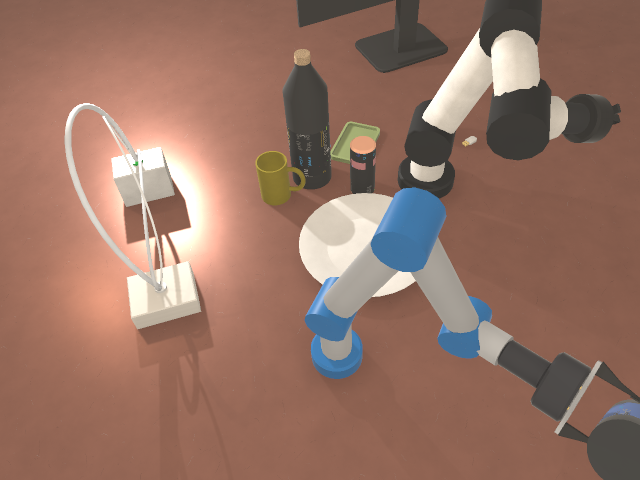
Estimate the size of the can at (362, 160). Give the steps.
True span ≈ 12.3 cm
Opposite edges: (362, 136), (362, 192)
Apparent span = 192 - 136 = 56 px
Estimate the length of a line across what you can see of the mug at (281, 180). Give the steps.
True span ≈ 10.8 cm
Opposite edges: (276, 151), (285, 201)
Apparent span = sqrt((285 - 276)^2 + (201 - 151)^2) = 51 px
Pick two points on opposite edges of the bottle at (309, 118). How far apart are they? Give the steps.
True span ≈ 8.3 cm
Opposite edges: (286, 120), (328, 118)
Apparent span = sqrt((328 - 286)^2 + (120 - 118)^2) = 42 px
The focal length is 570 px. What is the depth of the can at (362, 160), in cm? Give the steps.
Distance from the camera = focal length * true span / apparent span = 570 * 12.3 / 56 = 125.2 cm
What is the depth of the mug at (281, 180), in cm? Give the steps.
Distance from the camera = focal length * true span / apparent span = 570 * 10.8 / 51 = 120.7 cm
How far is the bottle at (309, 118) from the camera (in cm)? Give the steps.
Distance from the camera = focal length * true span / apparent span = 570 * 8.3 / 42 = 112.6 cm
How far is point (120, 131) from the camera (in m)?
1.150
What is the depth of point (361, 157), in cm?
114.3
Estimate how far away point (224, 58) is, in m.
1.606
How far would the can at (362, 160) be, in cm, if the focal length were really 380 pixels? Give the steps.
Distance from the camera = focal length * true span / apparent span = 380 * 12.3 / 56 = 83.5 cm
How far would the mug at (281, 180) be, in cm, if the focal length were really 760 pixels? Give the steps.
Distance from the camera = focal length * true span / apparent span = 760 * 10.8 / 51 = 160.9 cm
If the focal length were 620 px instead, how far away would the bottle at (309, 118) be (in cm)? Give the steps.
Distance from the camera = focal length * true span / apparent span = 620 * 8.3 / 42 = 122.5 cm
